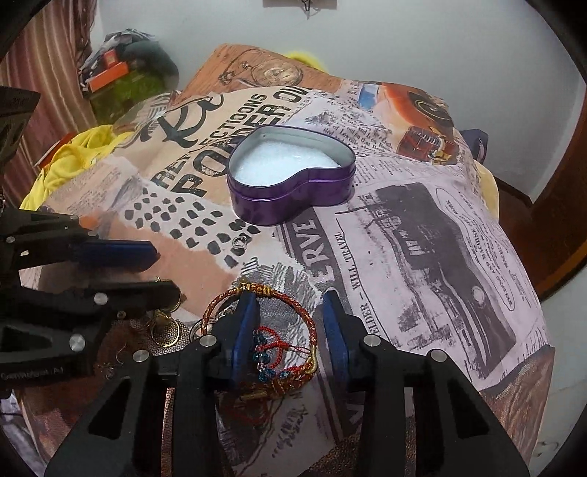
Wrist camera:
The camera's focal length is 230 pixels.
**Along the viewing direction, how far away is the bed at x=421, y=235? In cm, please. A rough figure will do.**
Maybe 15 cm.

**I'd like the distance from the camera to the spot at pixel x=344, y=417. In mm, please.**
Around 78 mm.

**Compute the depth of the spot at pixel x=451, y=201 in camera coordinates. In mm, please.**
171 mm.

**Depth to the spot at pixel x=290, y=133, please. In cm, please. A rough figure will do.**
Approximately 19 cm.

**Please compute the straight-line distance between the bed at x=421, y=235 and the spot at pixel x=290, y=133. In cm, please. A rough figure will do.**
Estimated: 14 cm.

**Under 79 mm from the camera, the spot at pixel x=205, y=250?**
no

